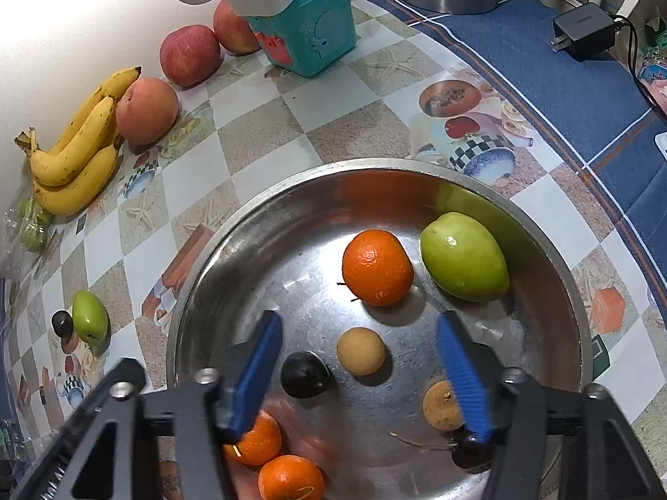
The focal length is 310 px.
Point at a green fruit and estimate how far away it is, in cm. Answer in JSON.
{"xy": [464, 260], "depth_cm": 14.1}
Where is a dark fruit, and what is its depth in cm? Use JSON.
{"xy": [304, 375], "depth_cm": 14.7}
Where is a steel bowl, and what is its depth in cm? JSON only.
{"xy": [277, 256], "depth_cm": 18.8}
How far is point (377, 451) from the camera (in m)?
0.14
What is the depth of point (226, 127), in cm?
24.5
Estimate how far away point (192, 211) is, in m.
0.22
